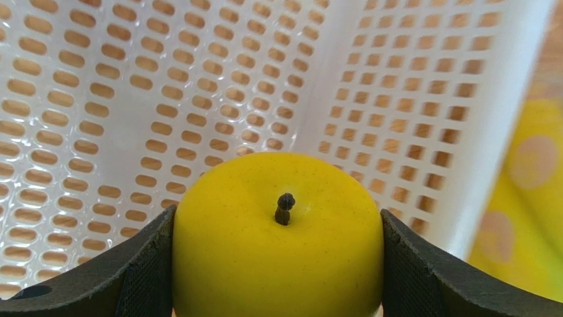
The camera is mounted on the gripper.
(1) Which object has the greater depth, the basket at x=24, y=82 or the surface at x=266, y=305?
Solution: The basket at x=24, y=82.
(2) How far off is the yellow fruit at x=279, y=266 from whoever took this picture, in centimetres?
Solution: Approx. 11.1 cm.
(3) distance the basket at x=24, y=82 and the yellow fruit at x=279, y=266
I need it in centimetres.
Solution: Approx. 14.8 cm.
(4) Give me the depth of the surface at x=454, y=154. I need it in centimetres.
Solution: Approx. 16.5 cm.
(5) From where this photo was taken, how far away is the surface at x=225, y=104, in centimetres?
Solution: Approx. 21.8 cm.
